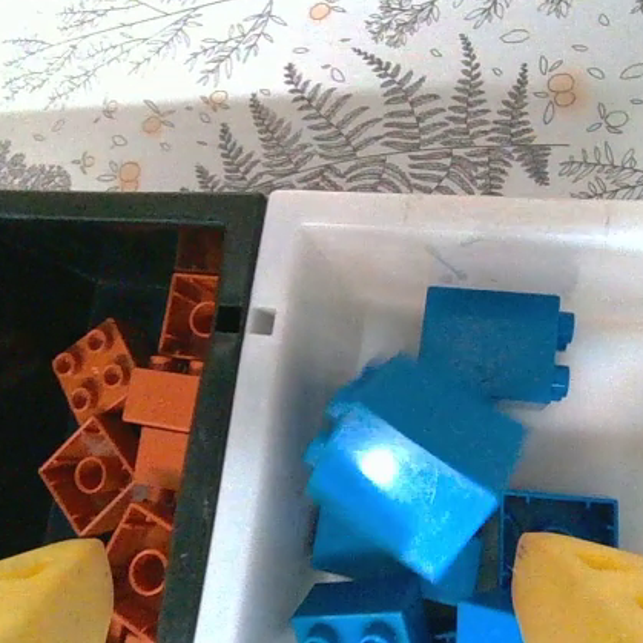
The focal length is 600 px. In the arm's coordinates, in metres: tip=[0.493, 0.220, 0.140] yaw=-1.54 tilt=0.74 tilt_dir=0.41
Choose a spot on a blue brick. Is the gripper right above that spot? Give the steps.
Blue brick: at (364, 639)
Spot straight below the gripper: (390, 534)
Offset right in the image ≈ -0.008 m
Offset up in the image ≈ -0.026 m
Image right, in the arm's axes = (cos(yaw), sin(yaw)) = (cos(-1.54), sin(-1.54)) = (0.031, -1.000)
Image up, in the arm's axes = (-sin(yaw), cos(yaw)) = (1.000, 0.031)
Move = offset right × image right + offset up × image up = -0.008 × (0.031, -1.000) + (-0.026) × (1.000, 0.031) = (-0.026, 0.007) m
New position = tip + move = (0.493, 0.220) + (-0.026, 0.007) = (0.467, 0.227) m
Length of the move = √((-0.026)² + 0.007²) = 0.027 m
Lined up (within 0.02 m)? 0.027 ≥ 0.02, so no
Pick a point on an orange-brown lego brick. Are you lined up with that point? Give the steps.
Orange-brown lego brick: at (189, 315)
Spot straight below the gripper: (390, 534)
Offset right in the image ≈ -0.075 m
Offset up in the image ≈ 0.073 m
Image right, in the arm's axes = (cos(yaw), sin(yaw)) = (cos(-1.54), sin(-1.54)) = (0.031, -1.000)
Image up, in the arm's axes = (-sin(yaw), cos(yaw)) = (1.000, 0.031)
Move = offset right × image right + offset up × image up = -0.075 × (0.031, -1.000) + 0.073 × (1.000, 0.031) = (0.071, 0.077) m
New position = tip + move = (0.493, 0.220) + (0.071, 0.077) = (0.564, 0.297) m
Length of the move = √(0.071² + 0.077²) = 0.105 m
Lined up (within 0.02 m)? 0.105 ≥ 0.02, so no
